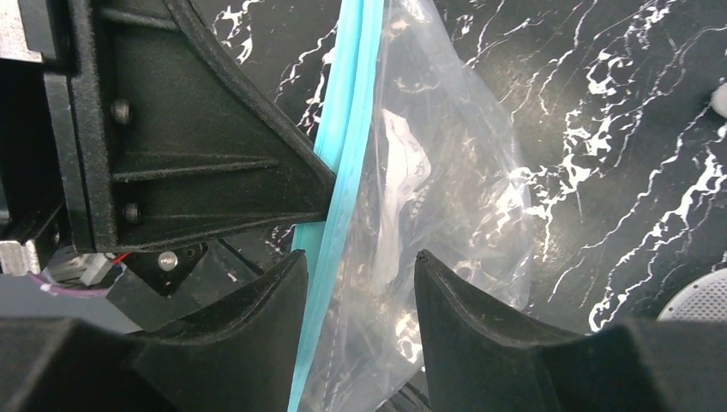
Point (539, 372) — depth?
4.8 centimeters
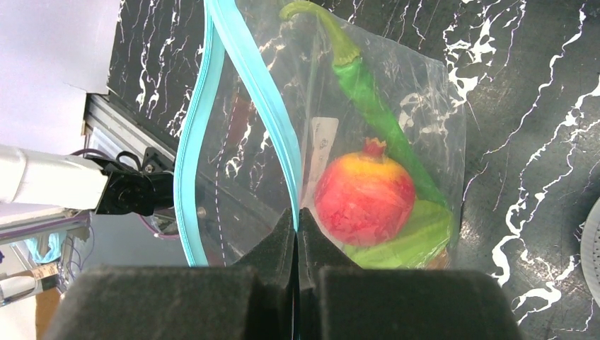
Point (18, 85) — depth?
54.8 centimeters
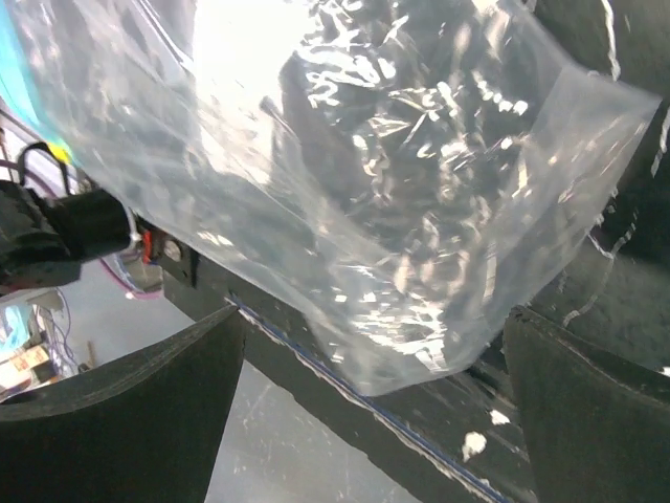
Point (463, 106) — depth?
20.5 centimeters
